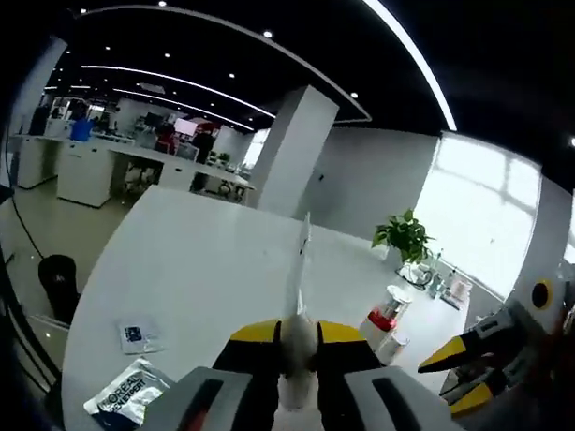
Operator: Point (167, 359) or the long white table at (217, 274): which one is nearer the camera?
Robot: Point (167, 359)
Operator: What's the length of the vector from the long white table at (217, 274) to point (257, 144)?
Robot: About 4.81 metres
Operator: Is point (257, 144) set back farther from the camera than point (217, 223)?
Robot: Yes
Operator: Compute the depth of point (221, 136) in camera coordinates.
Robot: About 4.85 metres
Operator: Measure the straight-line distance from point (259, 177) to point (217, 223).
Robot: About 2.34 metres
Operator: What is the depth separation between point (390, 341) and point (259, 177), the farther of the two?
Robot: About 2.77 metres
